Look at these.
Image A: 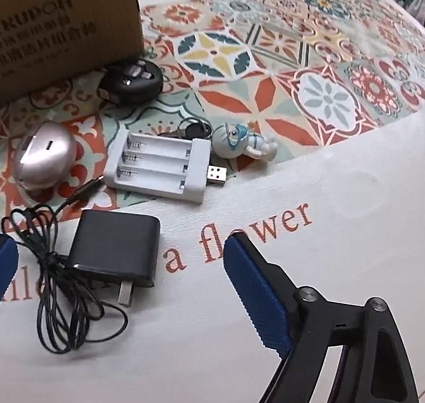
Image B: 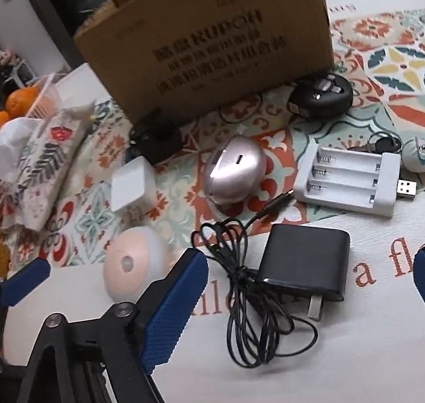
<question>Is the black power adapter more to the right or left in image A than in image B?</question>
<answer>left</answer>
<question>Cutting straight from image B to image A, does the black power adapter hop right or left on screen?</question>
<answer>left</answer>
